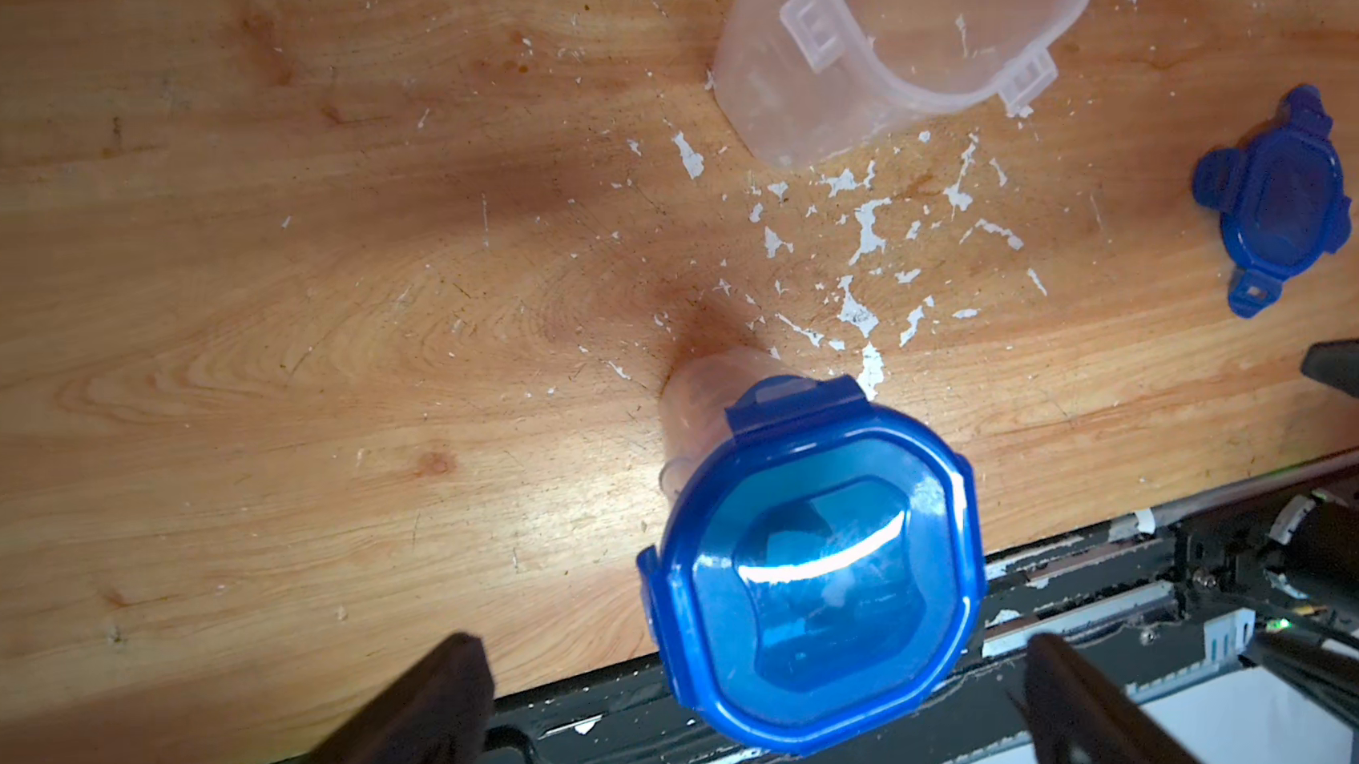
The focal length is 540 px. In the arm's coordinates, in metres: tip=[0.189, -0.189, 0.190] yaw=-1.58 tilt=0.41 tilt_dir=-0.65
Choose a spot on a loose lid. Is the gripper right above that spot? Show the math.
Loose lid: at (1271, 199)
Where the gripper would land: (666, 421)
Offset right in the image ≈ 0.362 m
Offset up in the image ≈ 0.103 m
Image right, in the arm's axes = (cos(yaw), sin(yaw)) = (cos(-1.58), sin(-1.58)) = (-0.009, -1.000)
Image up, in the arm's axes = (-sin(yaw), cos(yaw)) = (1.000, -0.009)
Move = offset right × image right + offset up × image up = 0.362 × (-0.009, -1.000) + 0.103 × (1.000, -0.009) = (0.100, -0.363) m
Goal = tip + move = (0.189, -0.189) + (0.100, -0.363) = (0.289, -0.552) m
Distance to move = √(0.100² + (-0.363)²) = 0.377 m
Lined up (within 0.02 m)? 0.377 ≥ 0.02, so no
